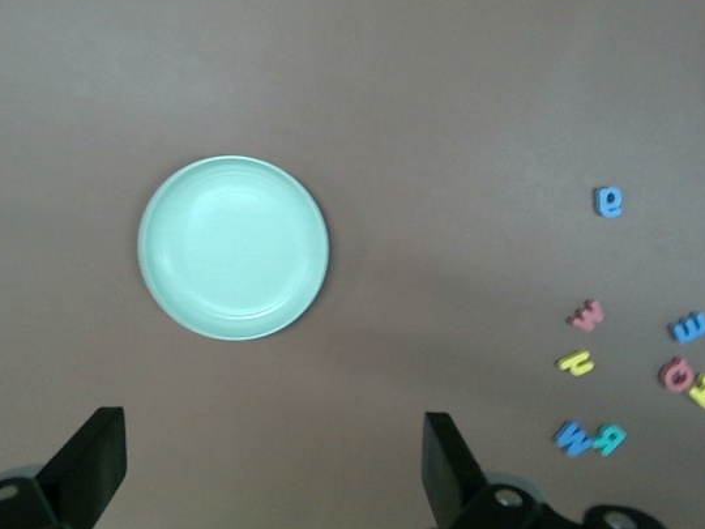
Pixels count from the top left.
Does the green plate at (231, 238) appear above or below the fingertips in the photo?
Above
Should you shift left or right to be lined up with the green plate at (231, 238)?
Left
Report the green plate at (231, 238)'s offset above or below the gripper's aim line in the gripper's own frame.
0.035 m up
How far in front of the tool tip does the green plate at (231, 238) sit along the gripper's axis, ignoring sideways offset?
0.395 m
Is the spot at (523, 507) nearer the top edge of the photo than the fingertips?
No
